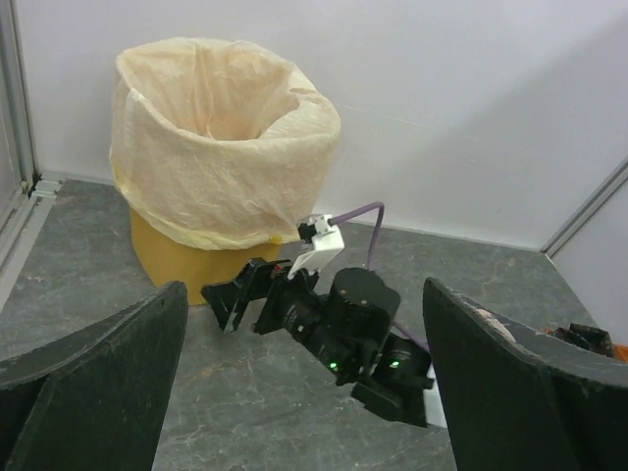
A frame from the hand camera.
From this photo, how wide is the trash bag near <225, 125>?
[1] 149 millimetres
[2] 268 millimetres
2
Please tell me the depth of the trash bag near <225, 125> as seen from the camera.
[1] 194 millimetres
[2] 682 millimetres
[3] 364 millimetres
2
